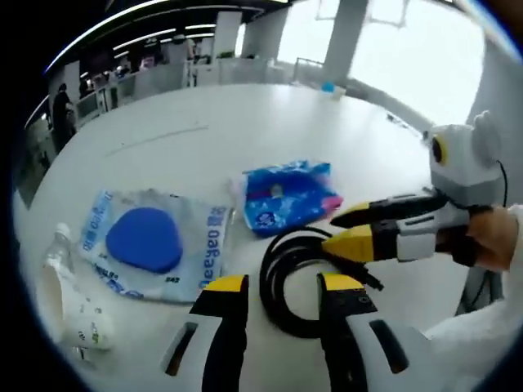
- Suppose the image were accidentally flipped horizontally. Would the small blue plastic packet at pixel (282, 198) then show up to the left or right of the blue disc?
- left
- Were the two exactly the same model, which would appear bigger in this gripper's view, the blue disc or the small blue plastic packet at pixel (282, 198)?
- the blue disc
- If the photo were rotated 90 degrees counterclockwise, would the small blue plastic packet at pixel (282, 198) appear below or above the blue disc?
- above
- Towing the blue disc and the small blue plastic packet at pixel (282, 198) away from the lens together, is the blue disc the trailing one?
- yes
